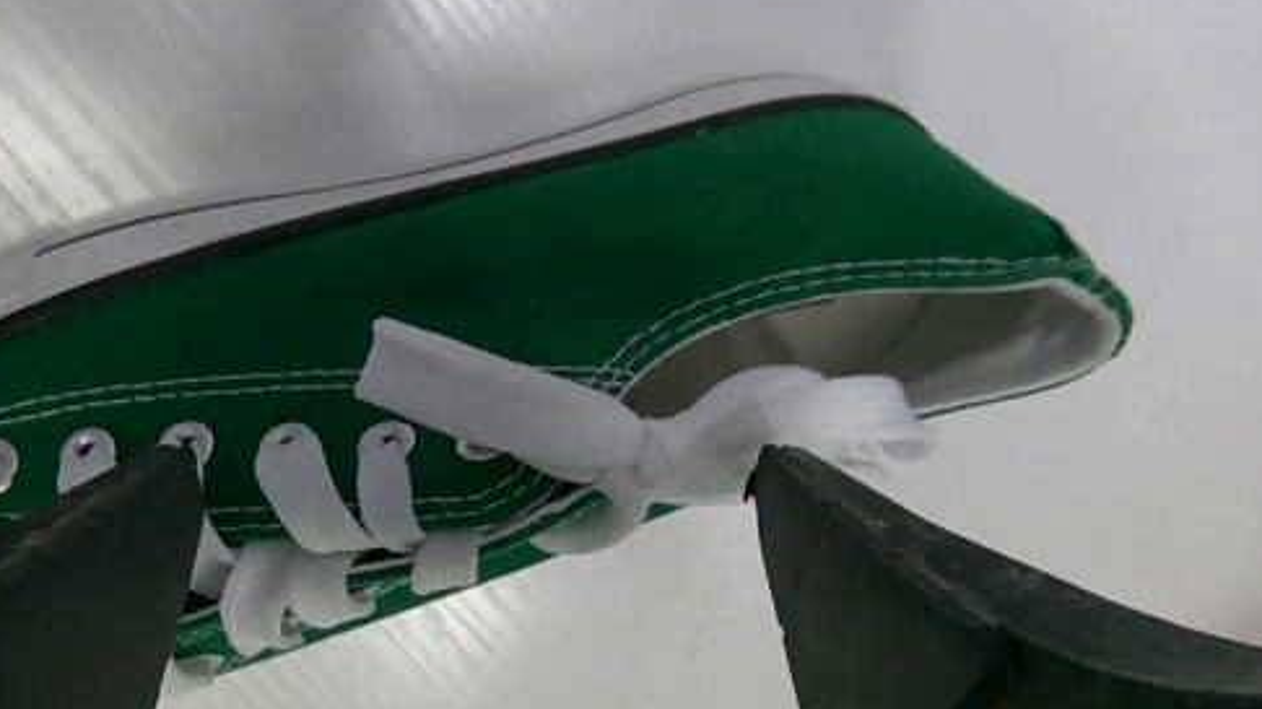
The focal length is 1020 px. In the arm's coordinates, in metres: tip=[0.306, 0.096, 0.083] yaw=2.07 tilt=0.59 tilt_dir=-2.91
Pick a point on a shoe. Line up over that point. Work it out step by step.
Shoe: pixel (536, 276)
Going straight down, the gripper lands at: (476, 464)
Offset right in the image ~ 0.015 m
Offset up in the image ~ 0.021 m
Image right, in the arm's axes = (cos(yaw), sin(yaw)) = (cos(2.07), sin(2.07)) = (-0.479, 0.878)
Image up, in the arm's axes = (-sin(yaw), cos(yaw)) = (-0.878, -0.479)
Move = offset right * image right + offset up * image up = 0.015 * (-0.479, 0.878) + 0.021 * (-0.878, -0.479) = (-0.026, 0.003) m
Goal = tip + move = (0.306, 0.096) + (-0.026, 0.003) = (0.280, 0.099) m
Length of the move = sqrt((-0.026)**2 + 0.003**2) = 0.026 m
Lined up before moving (within 0.02 m)? 0.026 >= 0.02, so no
